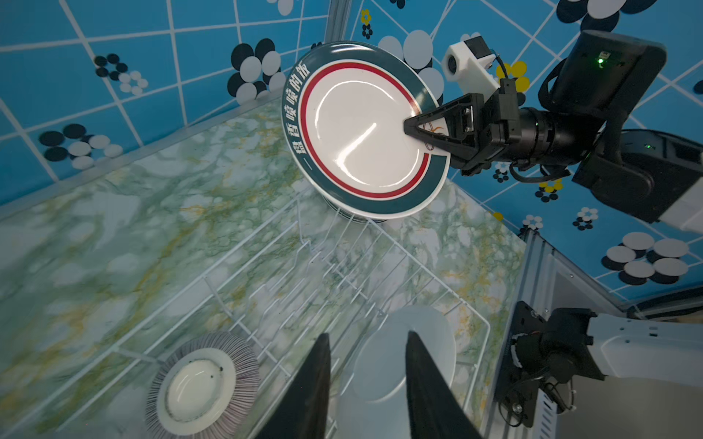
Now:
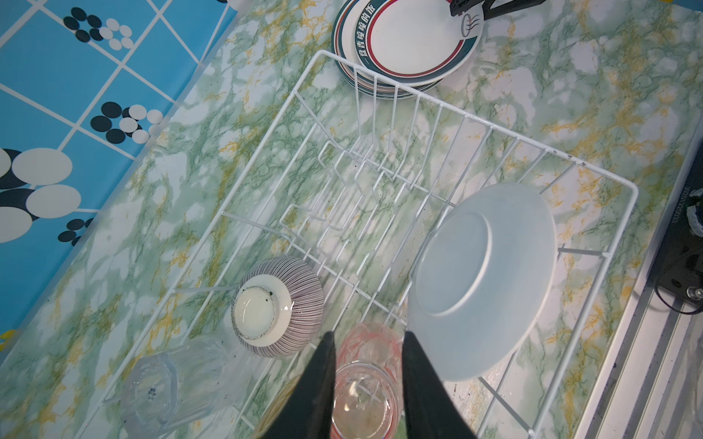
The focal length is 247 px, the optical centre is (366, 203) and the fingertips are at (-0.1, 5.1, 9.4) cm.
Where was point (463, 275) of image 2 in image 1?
[392, 374]
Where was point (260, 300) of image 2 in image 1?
[204, 376]
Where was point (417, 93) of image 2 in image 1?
[369, 222]
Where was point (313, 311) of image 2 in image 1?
[248, 397]
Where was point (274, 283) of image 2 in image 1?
[223, 359]
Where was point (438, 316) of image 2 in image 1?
[371, 403]
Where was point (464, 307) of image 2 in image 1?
[392, 399]
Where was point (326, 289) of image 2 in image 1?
[262, 375]
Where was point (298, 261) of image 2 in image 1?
[243, 340]
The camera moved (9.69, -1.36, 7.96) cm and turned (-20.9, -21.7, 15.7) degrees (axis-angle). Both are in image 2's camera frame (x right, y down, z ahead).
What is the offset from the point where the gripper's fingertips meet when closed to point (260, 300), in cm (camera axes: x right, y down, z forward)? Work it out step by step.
Same point in image 1: (204, 376)
Lens distortion: small
Corrected for the turn = (204, 376) rotated by (20.9, 21.7, -15.7) degrees = (357, 270)
Shift in x = 357 - 260 = 97 px
Pixels from centre = 357 - 366 = -9 px
Depth = (focal length * move right - pixels from centre * move ahead) / shift = (247 * 9.69 - (-9) * 7.96) / 97 = (2393.43 - (-71.64)) / 97 = 2465.07 / 97 = 25.4 cm
Right of the camera ≈ -11.0 cm
Down from the camera ≈ 9.4 cm
Offset = (right, down, depth) - fingertips = (-11.0, 9.4, 25.4) - (-0.1, 5.1, 9.4) = (-10.9, 4.3, 16.0) cm
Between the fingers? no
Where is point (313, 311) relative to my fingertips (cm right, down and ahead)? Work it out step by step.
Same point in image 1: (248, 397)
Lens distortion: small
Corrected for the turn = (248, 397) rotated by (20.9, 21.7, -15.7) degrees = (392, 280)
Shift in x = 392 - 313 = 79 px
Pixels from centre = 392 - 366 = 26 px
Depth = (focal length * move right - pixels from centre * move ahead) / shift = (247 * 9.69 - 26 * 7.96) / 79 = (2393.43 - 206.96) / 79 = 2186.47 / 79 = 27.7 cm
Right of the camera ≈ -6.0 cm
Down from the camera ≈ 11.3 cm
Offset = (right, down, depth) - fingertips = (-6.0, 11.3, 27.7) - (-0.1, 5.1, 9.4) = (-5.9, 6.2, 18.3) cm
Between the fingers? no
